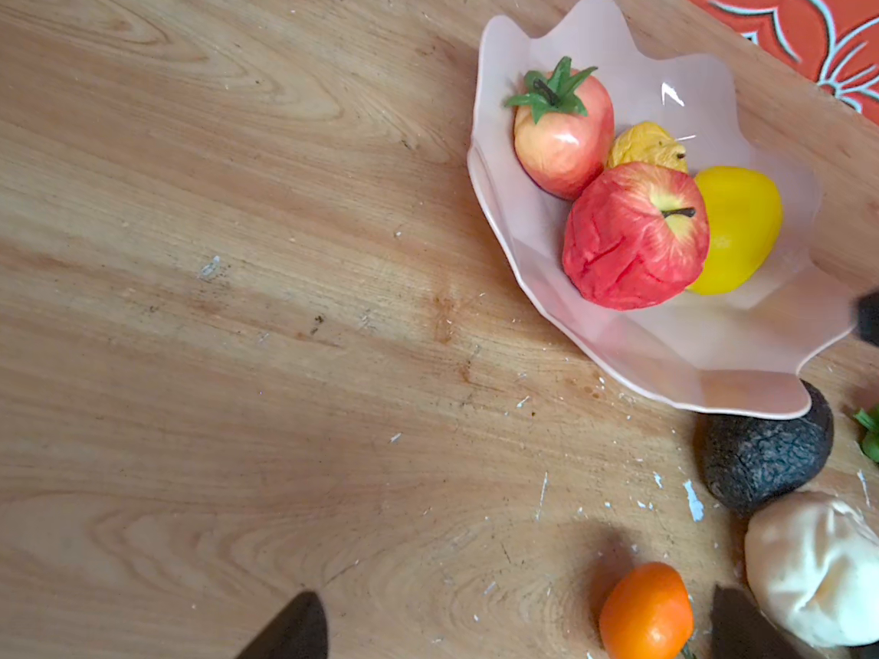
**To line up the gripper with the dark avocado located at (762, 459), which way, right or left, should the dark avocado be moved in the camera's view?
(A) right
(B) left**
(B) left

**Suppose I mirror this picture across its vertical axis. Would the fruit bowl located at (711, 353) then appear on the left or right?
(A) right
(B) left**
(B) left

**In a top-bottom mirrored copy of this photo, which side shows the dark avocado, right or left?
(A) left
(B) right**
(B) right

